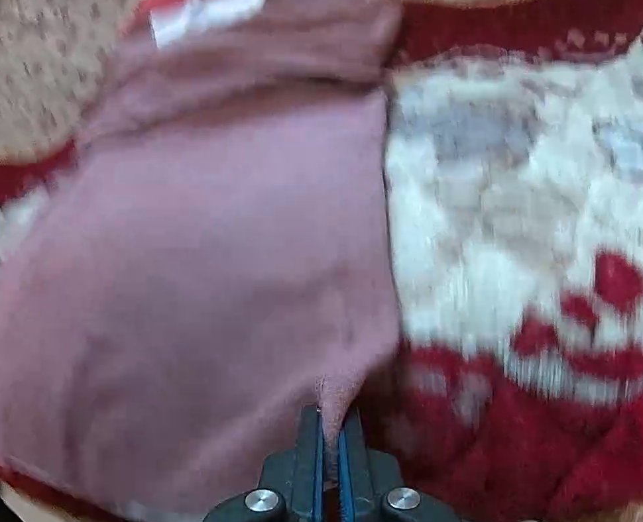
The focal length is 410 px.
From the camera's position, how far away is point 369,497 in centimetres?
7.6

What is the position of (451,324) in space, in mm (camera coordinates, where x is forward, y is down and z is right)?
(166, 26, 55)

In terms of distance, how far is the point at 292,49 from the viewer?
0.364 metres

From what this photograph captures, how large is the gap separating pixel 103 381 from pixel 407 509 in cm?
18.7

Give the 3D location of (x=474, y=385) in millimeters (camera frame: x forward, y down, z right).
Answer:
(147, 47, 60)

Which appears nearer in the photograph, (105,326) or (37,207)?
(105,326)

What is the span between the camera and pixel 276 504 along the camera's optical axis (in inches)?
2.81

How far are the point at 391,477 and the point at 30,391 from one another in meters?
0.238

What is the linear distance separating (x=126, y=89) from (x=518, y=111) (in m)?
0.407

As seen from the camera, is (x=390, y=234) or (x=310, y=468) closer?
(x=310, y=468)

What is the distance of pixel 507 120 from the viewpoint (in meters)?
0.256

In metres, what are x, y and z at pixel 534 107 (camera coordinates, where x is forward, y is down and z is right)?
(0.272, -0.124, 0.163)

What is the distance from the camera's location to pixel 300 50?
14.27 inches

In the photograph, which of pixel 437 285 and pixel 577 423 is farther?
pixel 437 285

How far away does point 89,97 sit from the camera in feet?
1.978

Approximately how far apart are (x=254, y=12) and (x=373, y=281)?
34.7cm

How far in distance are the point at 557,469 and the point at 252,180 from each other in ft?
0.793

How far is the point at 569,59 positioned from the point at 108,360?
1.634 feet

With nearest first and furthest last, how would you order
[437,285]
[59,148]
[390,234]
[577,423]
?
[577,423]
[437,285]
[390,234]
[59,148]

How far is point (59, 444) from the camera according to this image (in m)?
0.183

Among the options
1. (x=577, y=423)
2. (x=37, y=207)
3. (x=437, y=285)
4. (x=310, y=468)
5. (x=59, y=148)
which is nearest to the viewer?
(x=310, y=468)

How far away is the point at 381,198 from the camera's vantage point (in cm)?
22.2

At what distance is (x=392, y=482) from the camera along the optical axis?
0.083 meters
